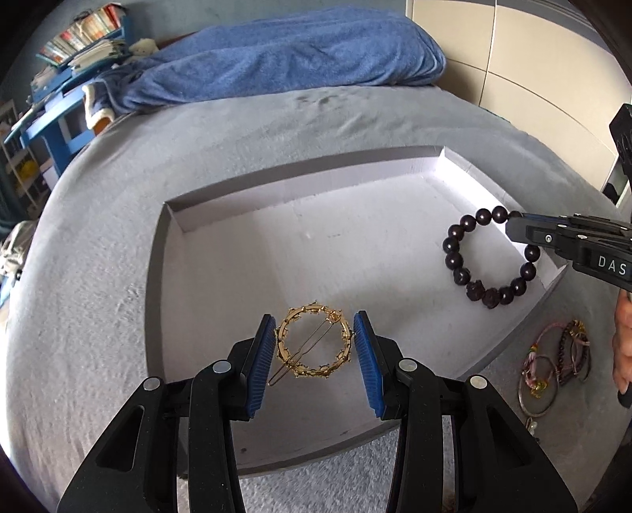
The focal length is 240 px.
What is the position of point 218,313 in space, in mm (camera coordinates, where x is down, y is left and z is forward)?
(34, 62, 144)

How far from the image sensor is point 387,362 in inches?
3.16

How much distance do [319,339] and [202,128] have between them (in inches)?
18.02

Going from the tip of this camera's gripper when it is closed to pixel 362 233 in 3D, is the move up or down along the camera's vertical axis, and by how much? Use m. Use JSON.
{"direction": "up", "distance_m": 0.056}

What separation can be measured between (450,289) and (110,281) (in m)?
0.28

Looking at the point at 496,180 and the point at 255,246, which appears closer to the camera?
the point at 255,246

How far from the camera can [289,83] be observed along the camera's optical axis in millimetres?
649

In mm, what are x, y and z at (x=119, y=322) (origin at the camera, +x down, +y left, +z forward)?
(47, 149, 136)

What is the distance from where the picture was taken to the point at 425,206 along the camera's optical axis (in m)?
0.21

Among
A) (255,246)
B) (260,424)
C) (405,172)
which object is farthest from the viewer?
(405,172)

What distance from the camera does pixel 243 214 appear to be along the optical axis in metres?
0.20

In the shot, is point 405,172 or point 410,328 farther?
point 405,172

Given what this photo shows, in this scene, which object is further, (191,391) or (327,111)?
(327,111)

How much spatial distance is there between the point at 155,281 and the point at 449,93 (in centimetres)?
112.8

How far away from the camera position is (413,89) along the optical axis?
2.278 ft

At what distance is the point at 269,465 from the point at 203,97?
886 millimetres

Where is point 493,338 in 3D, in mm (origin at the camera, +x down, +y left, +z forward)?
(53, -121, 126)

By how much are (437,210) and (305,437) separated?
0.21 m

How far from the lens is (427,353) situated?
0.13m

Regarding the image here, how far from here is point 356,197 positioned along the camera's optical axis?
0.709ft

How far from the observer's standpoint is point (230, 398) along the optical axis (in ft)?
0.21

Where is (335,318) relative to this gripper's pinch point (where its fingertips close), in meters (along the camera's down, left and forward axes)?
(-0.002, -0.011, 0.002)

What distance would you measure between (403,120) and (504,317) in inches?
16.61

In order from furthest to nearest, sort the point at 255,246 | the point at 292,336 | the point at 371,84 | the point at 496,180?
the point at 371,84 → the point at 496,180 → the point at 255,246 → the point at 292,336

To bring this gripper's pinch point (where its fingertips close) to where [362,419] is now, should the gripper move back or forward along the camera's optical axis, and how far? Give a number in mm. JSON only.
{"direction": "back", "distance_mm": 26}

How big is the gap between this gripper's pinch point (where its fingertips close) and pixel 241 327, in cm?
4.6

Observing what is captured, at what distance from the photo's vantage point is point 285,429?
101 mm
